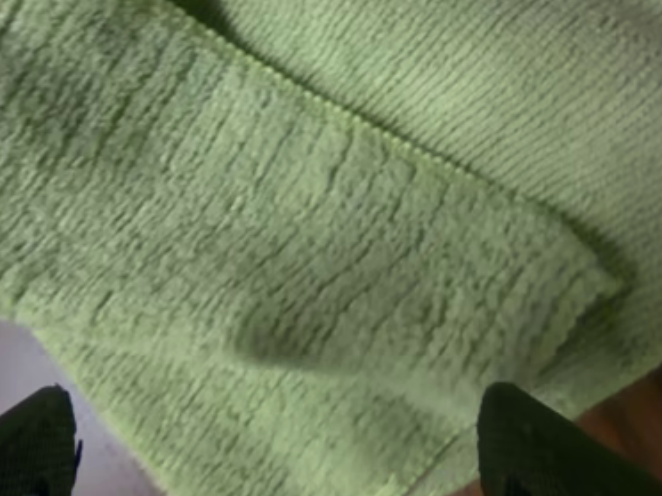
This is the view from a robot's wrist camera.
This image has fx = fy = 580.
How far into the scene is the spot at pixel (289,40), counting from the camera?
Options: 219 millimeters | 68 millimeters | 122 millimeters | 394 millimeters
122 millimeters
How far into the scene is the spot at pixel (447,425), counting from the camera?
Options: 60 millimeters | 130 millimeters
130 millimeters
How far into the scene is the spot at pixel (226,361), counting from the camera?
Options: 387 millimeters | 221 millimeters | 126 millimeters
126 millimeters
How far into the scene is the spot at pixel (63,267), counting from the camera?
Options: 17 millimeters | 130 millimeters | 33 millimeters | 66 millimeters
130 millimeters
